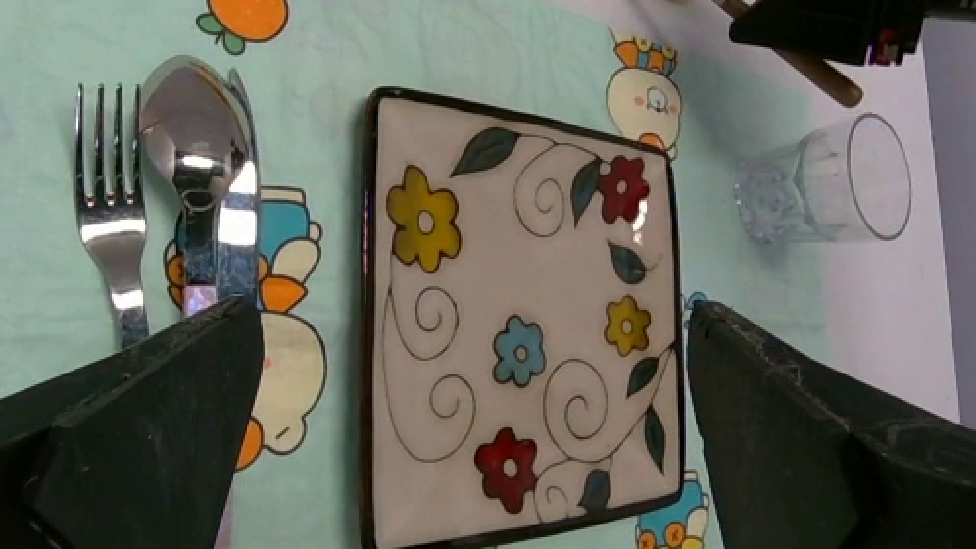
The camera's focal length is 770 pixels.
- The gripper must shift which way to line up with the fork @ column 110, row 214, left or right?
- Pretty sure it's left.
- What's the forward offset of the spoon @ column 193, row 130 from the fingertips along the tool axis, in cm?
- Something like 14.2 centimetres.
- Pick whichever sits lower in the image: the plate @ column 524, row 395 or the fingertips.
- In the image, the plate @ column 524, row 395 appears lower than the fingertips.
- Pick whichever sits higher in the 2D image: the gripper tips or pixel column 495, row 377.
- In the 2D image, the gripper tips appear higher than pixel column 495, row 377.
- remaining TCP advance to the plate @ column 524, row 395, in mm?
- 103 millimetres or so.
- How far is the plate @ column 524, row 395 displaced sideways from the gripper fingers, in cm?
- 1.8 centimetres right, more or less.
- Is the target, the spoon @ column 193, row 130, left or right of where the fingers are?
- Left, I think.
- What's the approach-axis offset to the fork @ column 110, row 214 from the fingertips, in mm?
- Around 105 millimetres forward.
